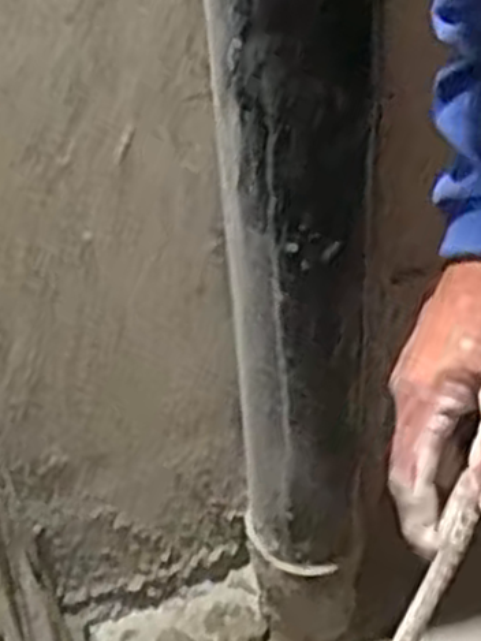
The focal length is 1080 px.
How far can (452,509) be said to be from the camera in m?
0.488

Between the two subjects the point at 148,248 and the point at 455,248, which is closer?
the point at 455,248

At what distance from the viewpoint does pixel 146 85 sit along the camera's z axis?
0.770 m

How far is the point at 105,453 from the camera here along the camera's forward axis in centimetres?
103.0

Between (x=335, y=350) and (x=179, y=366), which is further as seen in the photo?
(x=179, y=366)

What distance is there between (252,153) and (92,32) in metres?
0.136

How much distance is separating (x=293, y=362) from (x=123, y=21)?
0.932 feet

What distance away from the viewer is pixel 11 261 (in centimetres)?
84.4

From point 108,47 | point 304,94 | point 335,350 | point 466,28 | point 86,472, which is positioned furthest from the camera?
point 86,472

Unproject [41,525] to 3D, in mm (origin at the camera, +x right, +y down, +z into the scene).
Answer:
(-195, 202, 1072)

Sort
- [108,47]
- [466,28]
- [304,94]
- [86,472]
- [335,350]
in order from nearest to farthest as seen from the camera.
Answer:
[466,28] < [304,94] < [108,47] < [335,350] < [86,472]

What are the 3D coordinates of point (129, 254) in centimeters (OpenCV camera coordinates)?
(-8.9, -5.3, 87.2)

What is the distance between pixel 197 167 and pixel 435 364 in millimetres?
407

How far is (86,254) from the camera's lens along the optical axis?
2.823 feet

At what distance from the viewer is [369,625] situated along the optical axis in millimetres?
1177

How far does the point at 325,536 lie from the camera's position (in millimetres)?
1083

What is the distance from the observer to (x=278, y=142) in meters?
0.695

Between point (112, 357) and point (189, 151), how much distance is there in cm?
21.8

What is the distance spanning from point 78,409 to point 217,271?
7.43 inches

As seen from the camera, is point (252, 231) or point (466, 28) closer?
point (466, 28)

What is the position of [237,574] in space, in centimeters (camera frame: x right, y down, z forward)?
(-0.4, 29.3, 124.1)

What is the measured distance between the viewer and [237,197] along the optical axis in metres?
0.746

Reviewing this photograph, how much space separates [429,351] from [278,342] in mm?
360
